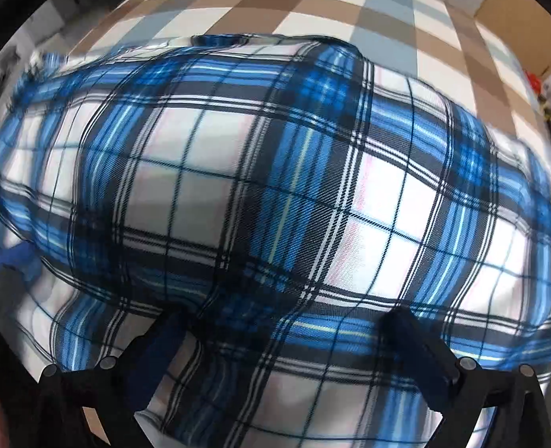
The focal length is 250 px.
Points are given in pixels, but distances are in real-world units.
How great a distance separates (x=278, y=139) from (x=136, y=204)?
61mm

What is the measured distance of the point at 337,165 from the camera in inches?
3.32

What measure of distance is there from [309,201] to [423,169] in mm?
51

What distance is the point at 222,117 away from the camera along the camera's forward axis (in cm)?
8.4

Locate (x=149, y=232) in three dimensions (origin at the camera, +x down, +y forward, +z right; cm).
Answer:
(0.3, 9.1, -5.1)

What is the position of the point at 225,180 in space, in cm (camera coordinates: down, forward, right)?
(-1.5, 8.5, -1.8)

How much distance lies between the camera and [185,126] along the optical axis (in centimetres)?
8.4

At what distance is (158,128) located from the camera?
0.09 m

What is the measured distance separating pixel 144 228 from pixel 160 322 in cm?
3.9

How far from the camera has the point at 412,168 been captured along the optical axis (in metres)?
0.09

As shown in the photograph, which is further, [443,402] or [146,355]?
[146,355]

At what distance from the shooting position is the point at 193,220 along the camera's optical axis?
0.294 ft

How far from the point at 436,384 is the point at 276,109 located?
0.11 metres

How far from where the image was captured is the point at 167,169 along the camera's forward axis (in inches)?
3.34

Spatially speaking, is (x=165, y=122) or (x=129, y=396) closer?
(x=129, y=396)

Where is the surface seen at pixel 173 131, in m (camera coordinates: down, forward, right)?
(-0.035, 0.084, -0.039)

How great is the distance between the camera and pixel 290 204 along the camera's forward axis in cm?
8.6

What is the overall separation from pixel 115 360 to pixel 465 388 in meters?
0.11

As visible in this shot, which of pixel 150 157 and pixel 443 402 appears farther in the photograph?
pixel 150 157

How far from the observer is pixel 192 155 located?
0.08 m
